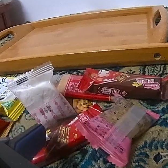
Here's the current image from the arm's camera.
Prompt: From where the camera stands, is the surface at (40, 4) or the brown bar at pixel (133, 86) closer?
Response: the brown bar at pixel (133, 86)

Prompt: For this image, is the camera closer to the surface at (154, 73) or not, when compared with the surface at (86, 13)? (Y/N)
Response: Y

Prompt: Find the distance between the surface at (123, 56) and the camera.
Response: approx. 23.8 cm

Prompt: how far past the surface at (120, 111) is the surface at (94, 101), depth-wise
Response: approx. 4.3 cm

Prompt: what's the real distance the surface at (86, 13) to the brown bar at pixel (133, 86)
Response: approx. 33.2 cm

